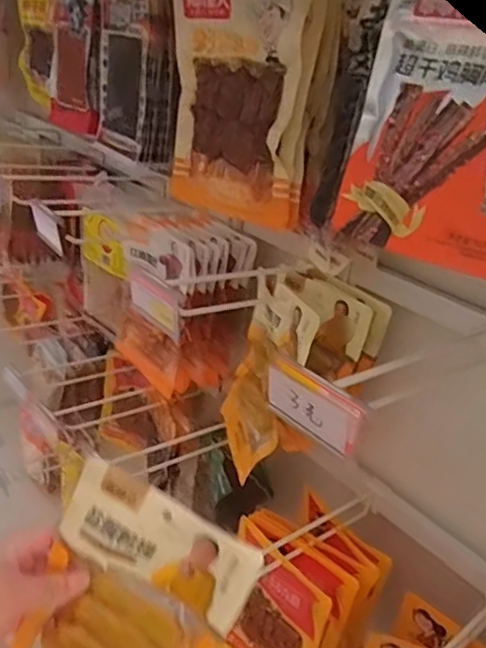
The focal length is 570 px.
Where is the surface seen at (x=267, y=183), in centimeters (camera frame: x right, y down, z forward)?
(2.8, -16.2, 65.8)

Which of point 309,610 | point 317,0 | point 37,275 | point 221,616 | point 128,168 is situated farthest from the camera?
point 37,275

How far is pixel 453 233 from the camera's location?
400mm

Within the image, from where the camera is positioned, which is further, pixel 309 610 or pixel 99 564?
pixel 309 610

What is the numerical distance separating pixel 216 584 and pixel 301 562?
30.0cm

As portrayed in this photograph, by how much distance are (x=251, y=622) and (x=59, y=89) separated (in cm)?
101.0

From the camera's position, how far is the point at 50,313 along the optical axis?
4.096 ft

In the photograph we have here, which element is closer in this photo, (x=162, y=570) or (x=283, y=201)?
(x=162, y=570)

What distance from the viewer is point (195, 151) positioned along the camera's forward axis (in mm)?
704

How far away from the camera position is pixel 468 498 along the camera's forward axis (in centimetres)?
69.7

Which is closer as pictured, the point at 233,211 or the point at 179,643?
the point at 179,643

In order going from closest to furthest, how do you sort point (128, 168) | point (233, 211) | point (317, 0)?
1. point (317, 0)
2. point (233, 211)
3. point (128, 168)

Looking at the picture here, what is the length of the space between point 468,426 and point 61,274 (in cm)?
98.4

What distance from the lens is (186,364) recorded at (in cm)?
86.8

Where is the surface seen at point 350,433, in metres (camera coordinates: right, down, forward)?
(0.069, 0.071, 0.364)

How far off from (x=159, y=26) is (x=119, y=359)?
0.581 meters

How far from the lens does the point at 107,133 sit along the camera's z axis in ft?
3.223

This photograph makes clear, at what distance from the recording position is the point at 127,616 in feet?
1.393

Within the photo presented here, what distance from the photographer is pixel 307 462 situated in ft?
2.672

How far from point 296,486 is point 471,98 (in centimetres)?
58.4

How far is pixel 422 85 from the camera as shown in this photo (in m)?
0.400

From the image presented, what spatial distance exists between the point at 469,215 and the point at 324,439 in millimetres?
182

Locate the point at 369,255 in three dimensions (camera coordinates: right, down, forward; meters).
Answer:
(0.145, -0.079, 0.655)
